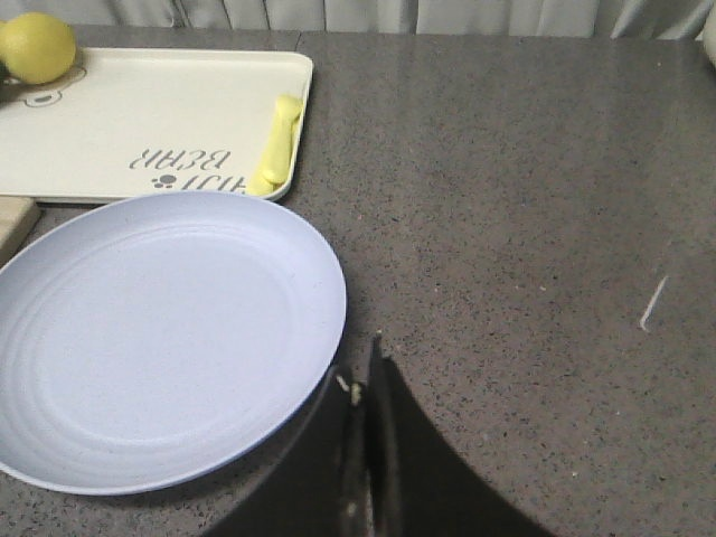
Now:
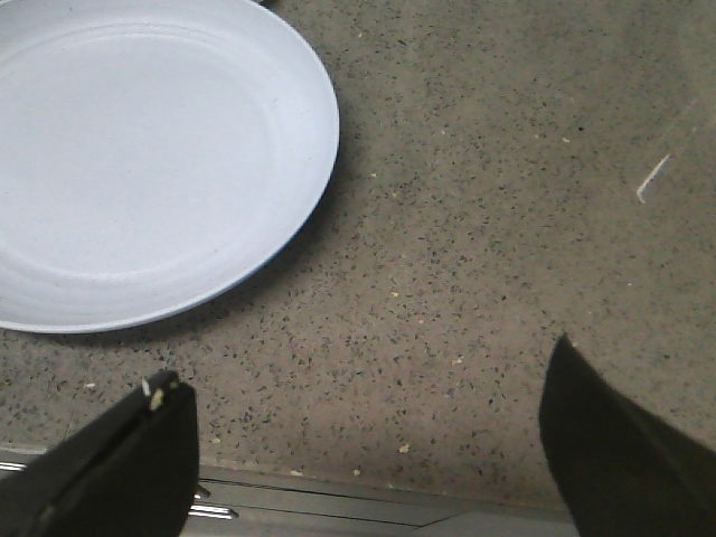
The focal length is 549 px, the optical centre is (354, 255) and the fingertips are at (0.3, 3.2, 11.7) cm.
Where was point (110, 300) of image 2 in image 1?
[155, 462]
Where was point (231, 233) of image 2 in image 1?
[258, 393]
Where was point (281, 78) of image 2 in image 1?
[296, 258]
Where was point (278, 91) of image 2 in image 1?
[294, 268]
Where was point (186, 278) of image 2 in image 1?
[221, 436]
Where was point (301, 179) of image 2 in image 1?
[317, 341]
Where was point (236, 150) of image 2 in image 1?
[261, 320]
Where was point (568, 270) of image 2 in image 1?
[560, 403]
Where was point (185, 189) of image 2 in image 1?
[219, 358]
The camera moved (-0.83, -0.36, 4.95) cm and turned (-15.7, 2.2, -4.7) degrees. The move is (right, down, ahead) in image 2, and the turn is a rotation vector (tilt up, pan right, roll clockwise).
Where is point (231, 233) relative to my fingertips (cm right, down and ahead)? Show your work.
Same point in image 1: (258, 393)
Lens distortion: small
With the camera's turn undone = (258, 393) rotated by (15.7, -2.2, 4.7) degrees = (234, 231)
Shift in x = 234 − 231 = 3 px, too small to triangulate
Depth ≈ 27.8 cm
Right of the camera = (x − centre x) × depth / focal length = (231 − 354) × 27.8 / 549 = -6.2 cm
Down from the camera = (y − centre y) × depth / focal length = (233 − 255) × 27.8 / 549 = -1.1 cm
Offset = (right, down, depth) − fingertips = (-6.2, -1.1, 27.8) − (0.3, 3.2, 11.7) = (-6.5, -4.3, 16.1) cm
Would closing now pinch that exact spot? no
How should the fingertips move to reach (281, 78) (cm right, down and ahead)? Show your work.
Same point in image 1: (296, 258)
Lens distortion: small, but the shift is too small to rely on once the turn is undone
Depth ≈ 32.0 cm
Right of the camera = (x − centre x) × depth / focal length = (281 − 354) × 32.0 / 549 = -4.3 cm
Down from the camera = (y − centre y) × depth / focal length = (78 − 255) × 32.0 / 549 = -10.3 cm
Offset = (right, down, depth) − fingertips = (-4.3, -10.3, 32.0) − (0.3, 3.2, 11.7) = (-4.6, -13.5, 20.3) cm
Would closing now pinch that exact spot? no
